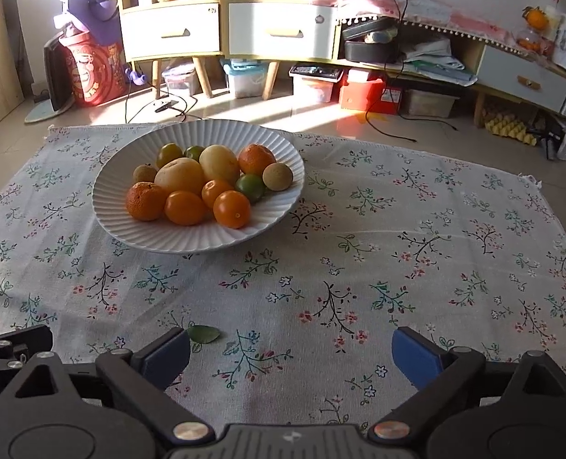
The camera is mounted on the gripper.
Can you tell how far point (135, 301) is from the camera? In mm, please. Point (135, 301) sits about 259 millimetres away.
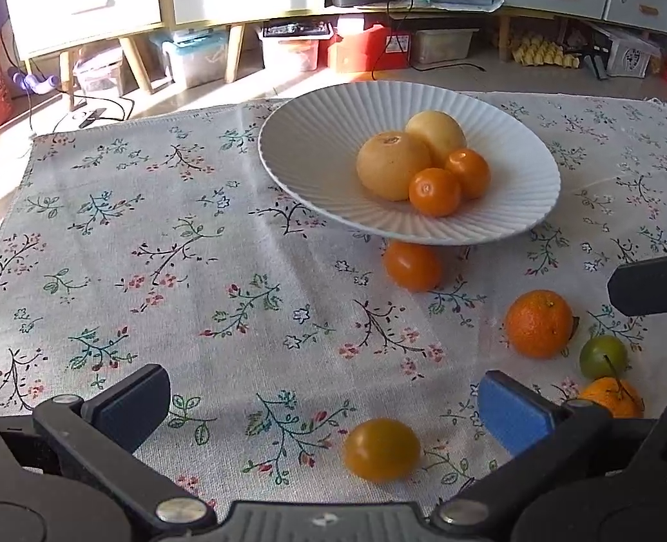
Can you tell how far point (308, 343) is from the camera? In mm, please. Point (308, 343) sits about 247 millimetres away.
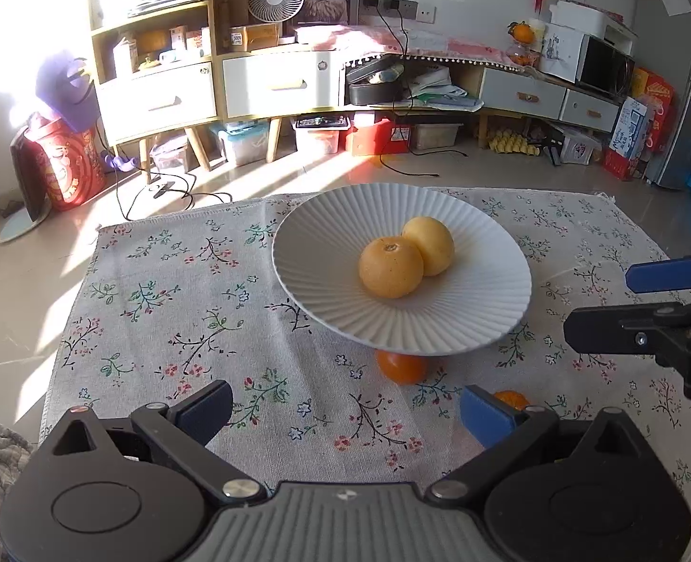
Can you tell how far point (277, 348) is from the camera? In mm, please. Point (277, 348) sits about 248 millimetres away.
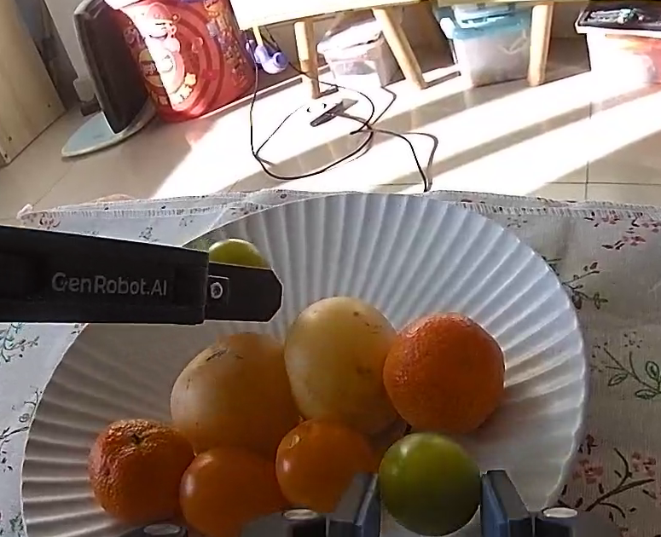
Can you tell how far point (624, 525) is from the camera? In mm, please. Point (624, 525) sits about 173 millimetres away.
